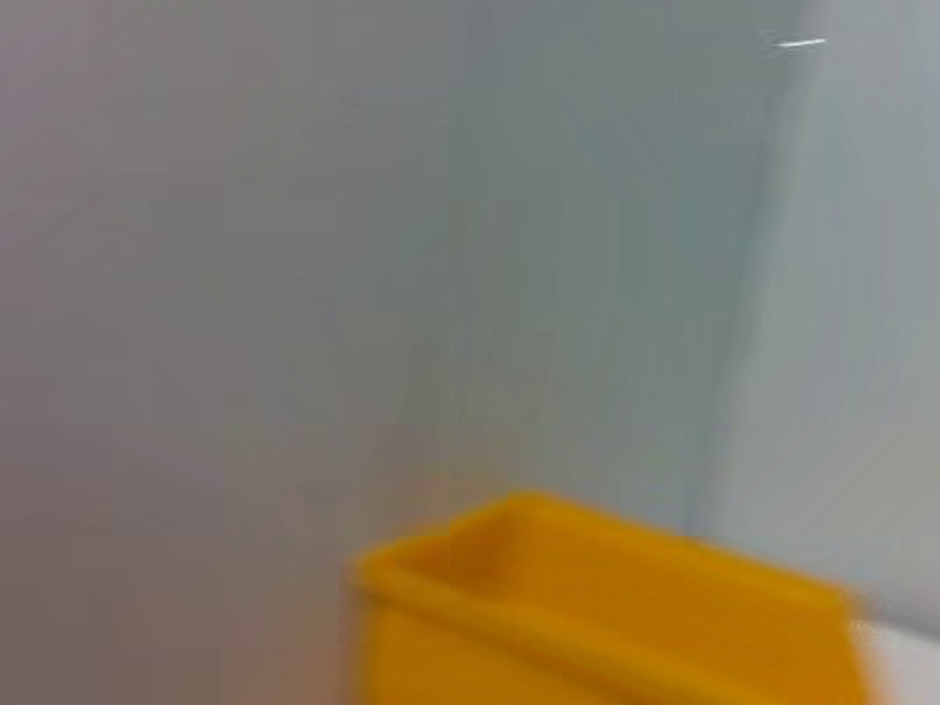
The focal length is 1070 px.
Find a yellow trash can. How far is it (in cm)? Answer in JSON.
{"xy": [598, 619], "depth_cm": 55.6}
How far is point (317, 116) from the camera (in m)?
0.382
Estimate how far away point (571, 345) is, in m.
0.593
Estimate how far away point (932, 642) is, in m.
0.752
